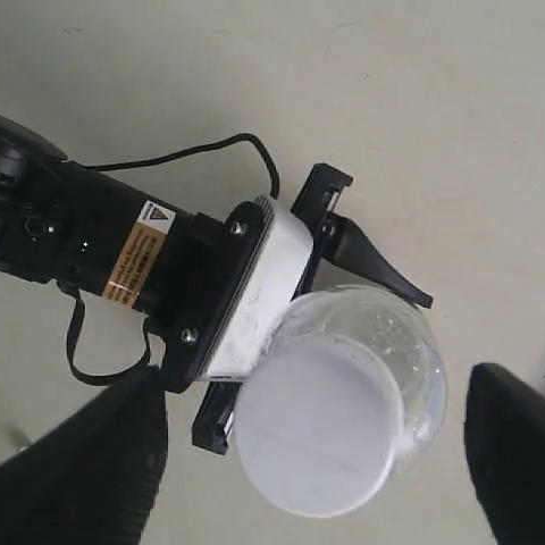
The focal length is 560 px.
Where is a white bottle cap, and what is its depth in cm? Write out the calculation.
Position in the image: (319, 411)
Edges: (319, 335), (319, 517)
Size in the image = 517 - 335 = 182 px
True size ≈ 4.1 cm
Distance = focal length * true size / size in the image = 560 * 4.1 / 182 = 12.6 cm
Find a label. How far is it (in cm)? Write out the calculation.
Position in the image: (148, 235)
Edges: (117, 301), (162, 205)
Size in the image = sqrt((162 - 117)^2 + (301 - 205)^2) = 106 px
True size ≈ 5.2 cm
Distance = focal length * true size / size in the image = 560 * 5.2 / 106 = 27.5 cm
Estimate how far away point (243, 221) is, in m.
0.222
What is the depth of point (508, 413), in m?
0.098
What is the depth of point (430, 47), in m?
0.381
